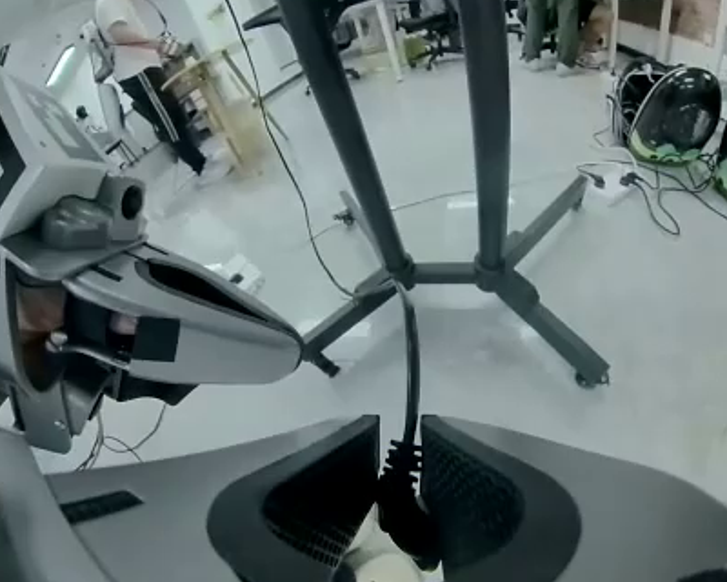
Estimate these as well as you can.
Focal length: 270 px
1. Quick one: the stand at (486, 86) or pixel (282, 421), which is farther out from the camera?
pixel (282, 421)
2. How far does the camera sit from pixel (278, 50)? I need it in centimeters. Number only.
371.0
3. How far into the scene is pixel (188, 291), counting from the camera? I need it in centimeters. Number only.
14.0
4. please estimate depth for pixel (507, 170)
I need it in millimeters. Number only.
328
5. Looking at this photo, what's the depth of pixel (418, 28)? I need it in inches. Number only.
78.3
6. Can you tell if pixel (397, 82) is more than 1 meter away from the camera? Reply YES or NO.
YES.
